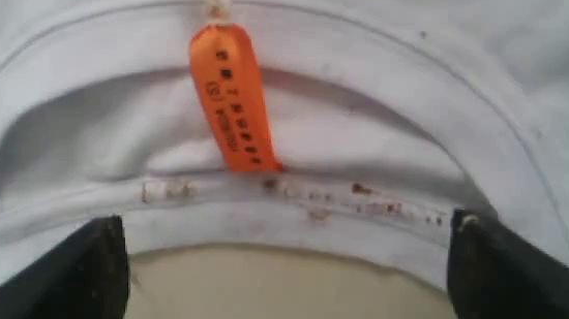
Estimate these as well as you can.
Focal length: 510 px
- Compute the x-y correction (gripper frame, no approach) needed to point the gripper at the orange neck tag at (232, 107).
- 1.5cm left and 2.6cm up
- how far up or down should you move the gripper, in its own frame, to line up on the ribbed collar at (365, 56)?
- 3.7cm up
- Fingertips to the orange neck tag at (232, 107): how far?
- about 4.1cm
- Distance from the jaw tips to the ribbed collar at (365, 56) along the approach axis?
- about 4.0cm
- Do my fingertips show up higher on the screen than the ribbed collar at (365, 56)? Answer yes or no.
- no
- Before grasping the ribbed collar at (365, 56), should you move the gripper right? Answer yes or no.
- yes
